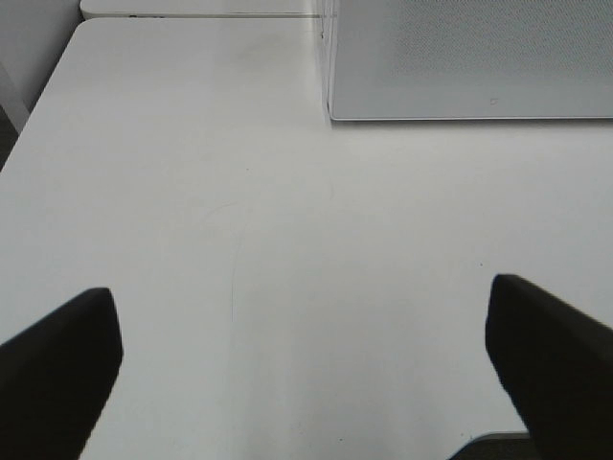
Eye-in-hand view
### closer to camera: the surface at [222, 244] or the surface at [36, 98]?
the surface at [222, 244]

### Camera distance of the surface at [595, 385]?
8.2 centimetres

### need distance the surface at [222, 244] to the surface at [124, 286]
9.0 centimetres

### nearer the camera? the surface at [40, 74] or the surface at [124, 286]
the surface at [124, 286]

### What is the depth separation between the surface at [514, 52] and the surface at [273, 29], the farther of the two?
21.0 centimetres

### What is the direct line distance between the surface at [273, 29] and the surface at [40, 74]?
31.5 centimetres

### What is the Euclidean distance between the surface at [514, 52] and the surface at [595, 385]?
46.0 centimetres

